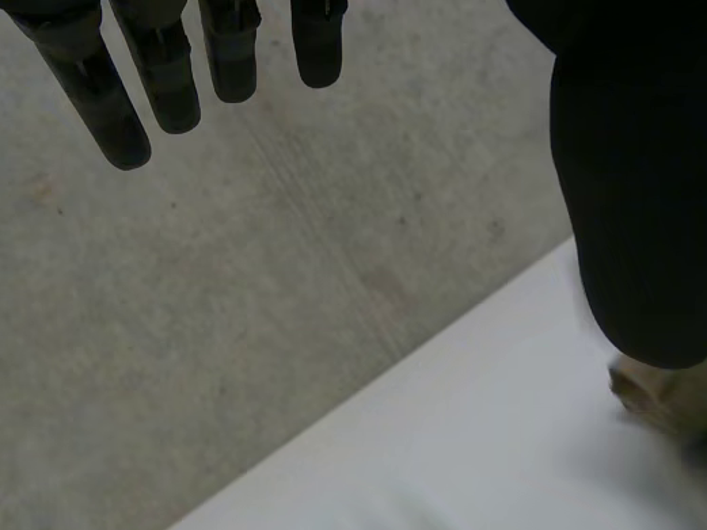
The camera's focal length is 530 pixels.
Along the camera's viewing axis, the point at (193, 23) is 25in out.
The estimated depth of the point at (240, 114) from the camera is 25in.
Of the point at (0, 304) and the point at (288, 115), the one farther from the camera is the point at (288, 115).
